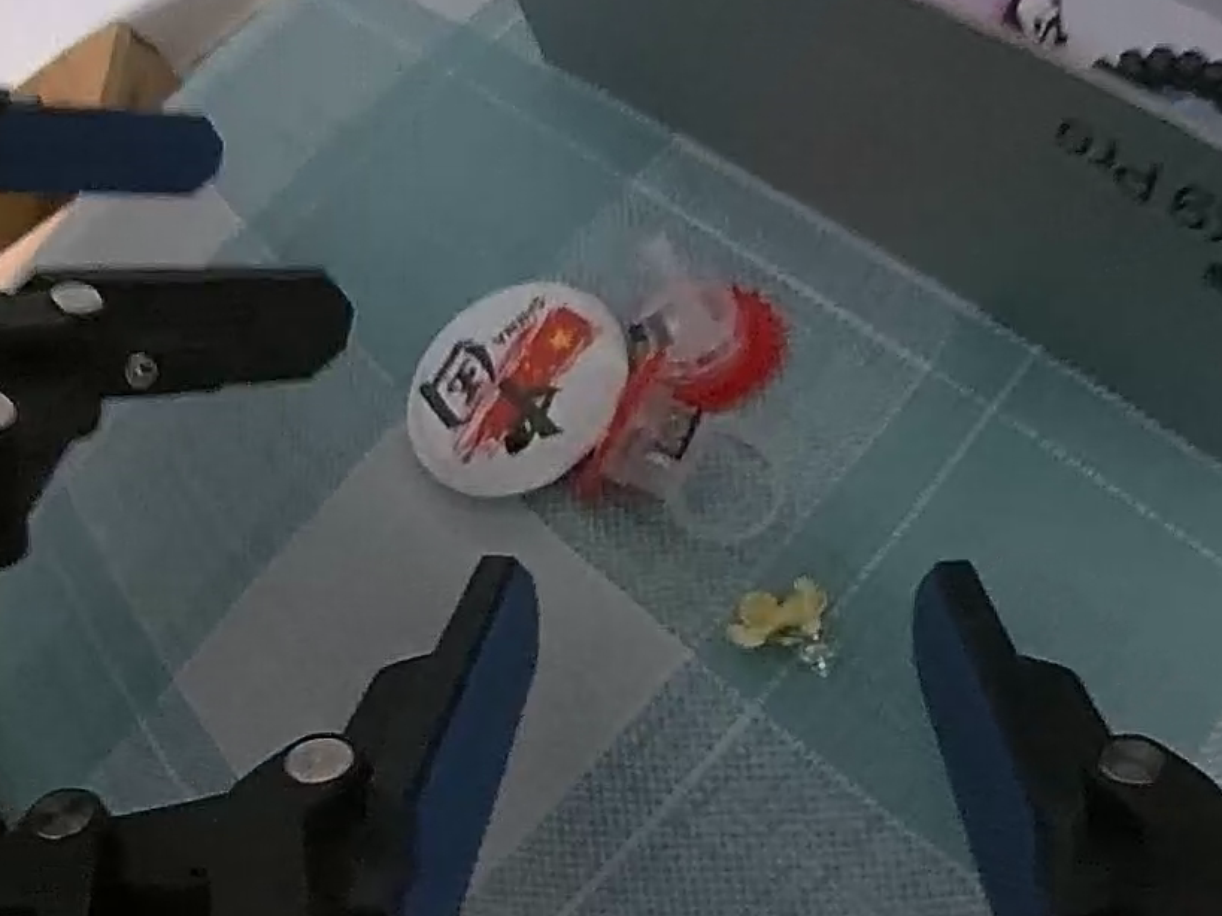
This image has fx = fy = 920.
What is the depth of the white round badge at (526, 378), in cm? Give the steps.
Real size ≈ 4.2 cm
Endpoints: (434, 476), (599, 302)
Size in pixels = sqrt((599 - 434)^2 + (476 - 302)^2) = 240 px
Depth = focal length * real size / size in pixels = 920 * 4.2 / 240 = 16.1 cm
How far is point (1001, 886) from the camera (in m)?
0.07
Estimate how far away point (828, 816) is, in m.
0.12
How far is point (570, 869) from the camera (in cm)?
12.0
